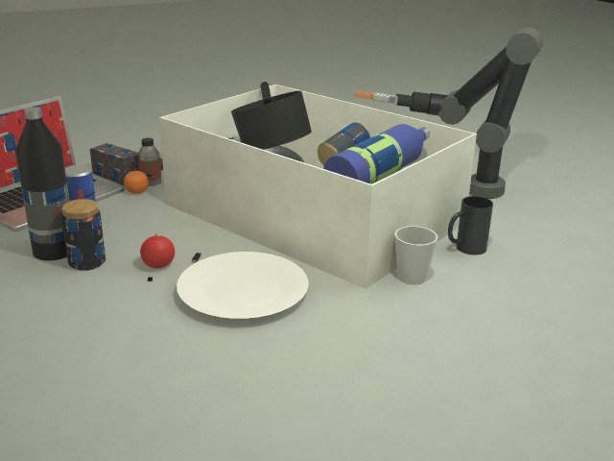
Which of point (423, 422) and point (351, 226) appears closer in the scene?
point (423, 422)

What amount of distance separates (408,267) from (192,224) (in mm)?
533

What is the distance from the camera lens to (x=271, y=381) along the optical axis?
3.824 ft

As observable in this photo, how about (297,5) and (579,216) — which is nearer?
(579,216)

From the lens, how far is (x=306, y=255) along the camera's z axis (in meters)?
1.509

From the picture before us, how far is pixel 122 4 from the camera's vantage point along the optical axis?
430.0 cm

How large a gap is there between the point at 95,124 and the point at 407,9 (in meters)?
2.614

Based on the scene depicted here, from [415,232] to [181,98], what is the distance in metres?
1.387

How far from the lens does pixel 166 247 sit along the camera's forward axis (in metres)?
1.460

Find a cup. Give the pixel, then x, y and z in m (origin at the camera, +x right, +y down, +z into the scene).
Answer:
[413,254], at (0.207, 0.047, 1.407)

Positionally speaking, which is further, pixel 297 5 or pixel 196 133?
pixel 297 5

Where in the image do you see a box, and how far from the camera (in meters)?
(113,162), 1.858 meters

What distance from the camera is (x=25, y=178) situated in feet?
4.699

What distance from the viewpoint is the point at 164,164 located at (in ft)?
5.647

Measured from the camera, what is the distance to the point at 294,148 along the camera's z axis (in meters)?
1.981

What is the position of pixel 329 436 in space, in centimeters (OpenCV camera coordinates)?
(3.3, 29.9, 105.5)

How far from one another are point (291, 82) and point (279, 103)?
125.5 centimetres

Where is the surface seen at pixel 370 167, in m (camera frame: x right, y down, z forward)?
(0.127, -0.125, 1.441)

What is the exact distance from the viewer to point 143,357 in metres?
1.217
